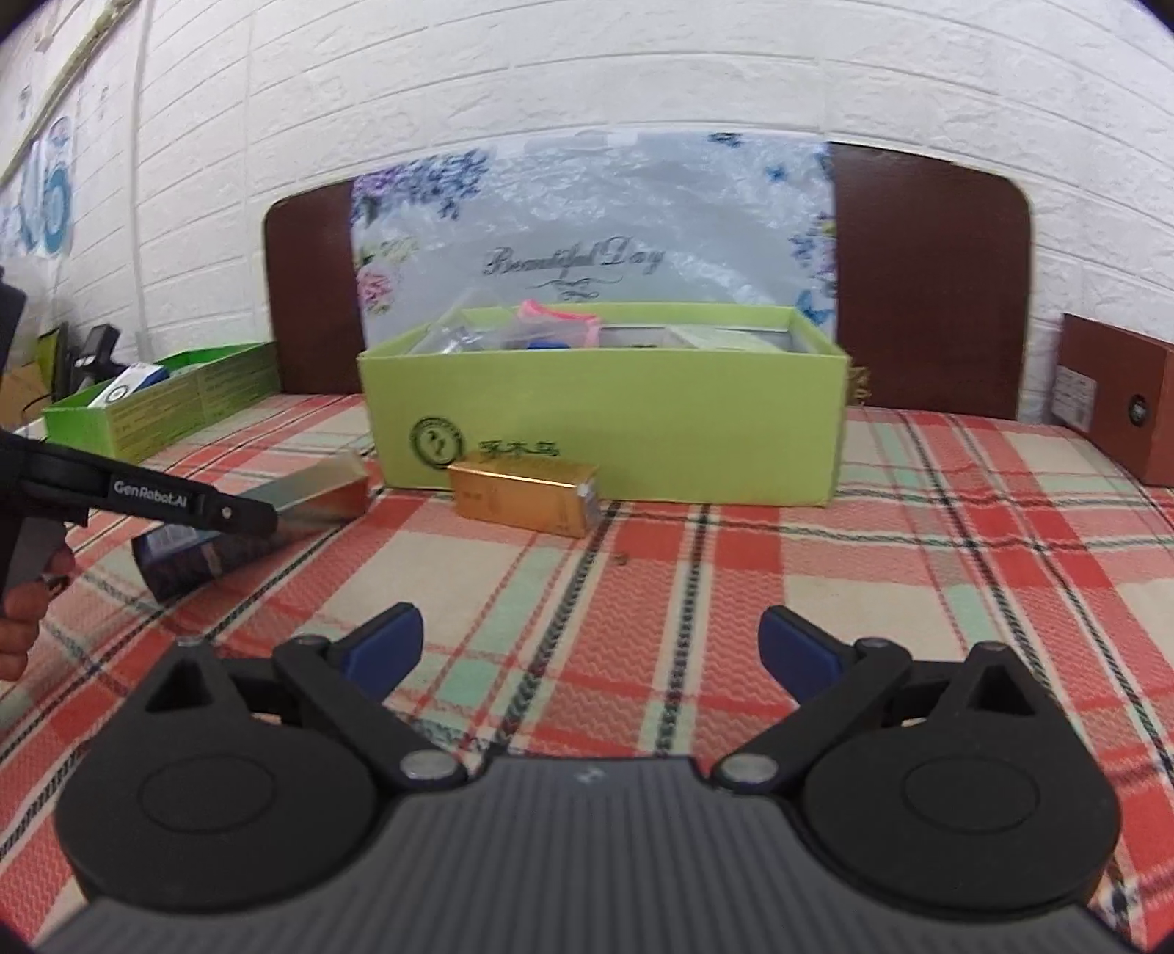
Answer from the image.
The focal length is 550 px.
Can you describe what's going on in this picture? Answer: A gripper with two dark jaws faces a surface covered in a plaid cloth, with several boxes sitting on it. On the left, a hand is holding another black device beside a dark box lying on the cloth. Behind everything are a dark brown board partly covered by a floral sheet and a white brick-patterned wall.
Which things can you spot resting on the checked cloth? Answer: Open green boxes, a small gold box, a dark box and a brown box.
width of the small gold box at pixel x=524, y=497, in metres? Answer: 0.038
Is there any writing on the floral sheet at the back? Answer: Yes, it has words written on it.
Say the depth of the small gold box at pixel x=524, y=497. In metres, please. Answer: 0.273
